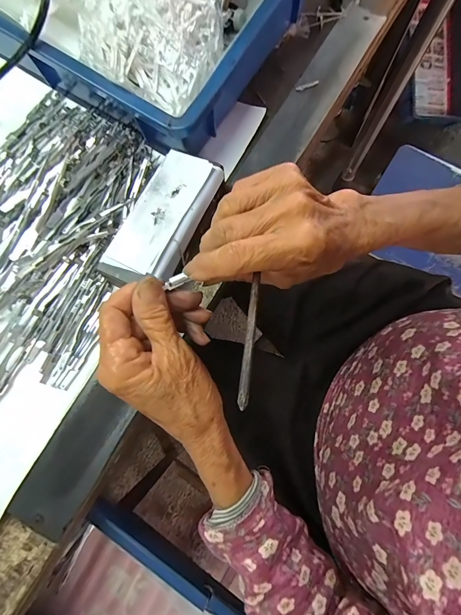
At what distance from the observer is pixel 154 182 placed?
309mm

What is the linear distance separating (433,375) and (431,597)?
13.4 centimetres

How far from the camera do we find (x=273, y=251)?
17.0 cm

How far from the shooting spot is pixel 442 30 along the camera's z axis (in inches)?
44.53

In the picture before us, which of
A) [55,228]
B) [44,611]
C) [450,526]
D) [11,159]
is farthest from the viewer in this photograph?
[44,611]

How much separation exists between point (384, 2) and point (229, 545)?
0.660m

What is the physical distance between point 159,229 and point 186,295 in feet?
0.361

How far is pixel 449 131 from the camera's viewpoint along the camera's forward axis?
116.6 cm

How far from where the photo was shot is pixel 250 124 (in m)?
0.380

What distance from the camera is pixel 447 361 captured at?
0.242 meters

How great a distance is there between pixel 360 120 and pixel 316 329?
100.0cm

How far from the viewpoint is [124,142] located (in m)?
0.348

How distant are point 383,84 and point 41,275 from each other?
3.861 ft

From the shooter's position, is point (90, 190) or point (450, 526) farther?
point (90, 190)

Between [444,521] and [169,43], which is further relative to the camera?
[169,43]

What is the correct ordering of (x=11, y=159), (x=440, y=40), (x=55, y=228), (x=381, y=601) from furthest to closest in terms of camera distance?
(x=440, y=40)
(x=11, y=159)
(x=55, y=228)
(x=381, y=601)

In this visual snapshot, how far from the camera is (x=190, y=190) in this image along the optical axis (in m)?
0.304

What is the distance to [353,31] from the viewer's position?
40.4 cm

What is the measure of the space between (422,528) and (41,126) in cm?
52.0

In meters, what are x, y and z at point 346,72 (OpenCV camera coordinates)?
(0.142, -0.288, 0.385)

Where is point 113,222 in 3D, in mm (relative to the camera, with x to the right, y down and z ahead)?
(-124, -89, 331)

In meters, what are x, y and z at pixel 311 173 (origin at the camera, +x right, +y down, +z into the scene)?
(0.295, -0.493, 1.152)
